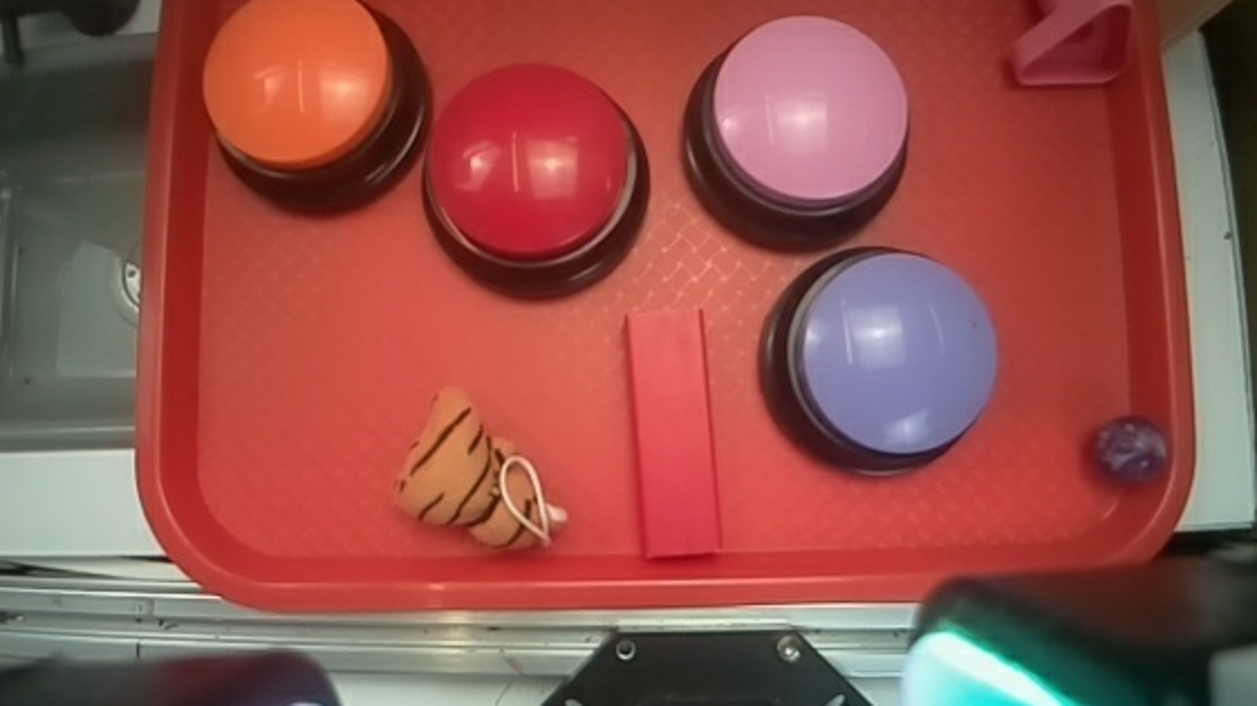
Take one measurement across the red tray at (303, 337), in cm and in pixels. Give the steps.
Actual span ≈ 41.8 cm
Opposite edges: (146, 247), (1179, 247)
Apparent span = 1179 − 146 = 1033 px
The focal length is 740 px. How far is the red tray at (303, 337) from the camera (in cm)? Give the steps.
Distance = focal length × actual span / apparent span = 740 × 41.8 / 1033 = 29.9 cm
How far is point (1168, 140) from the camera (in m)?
0.288
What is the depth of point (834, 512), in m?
0.293
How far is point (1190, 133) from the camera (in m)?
0.310
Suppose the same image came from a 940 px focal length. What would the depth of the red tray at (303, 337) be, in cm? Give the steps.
Distance = focal length × actual span / apparent span = 940 × 41.8 / 1033 = 38.0 cm
